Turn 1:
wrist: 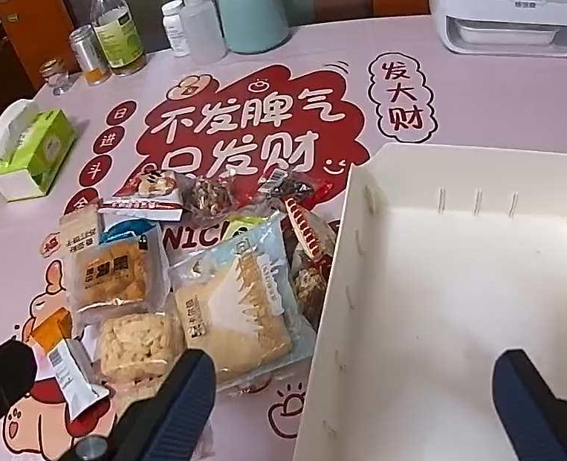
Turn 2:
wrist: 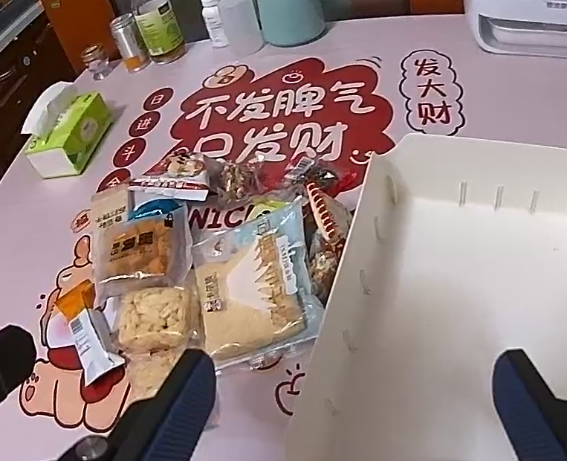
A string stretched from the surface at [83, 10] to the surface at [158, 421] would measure 100.4 cm.
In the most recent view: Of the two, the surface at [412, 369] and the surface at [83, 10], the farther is the surface at [83, 10].
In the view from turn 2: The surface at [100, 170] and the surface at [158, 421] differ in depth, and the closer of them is the surface at [158, 421].
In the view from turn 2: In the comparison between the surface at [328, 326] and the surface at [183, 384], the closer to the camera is the surface at [183, 384].
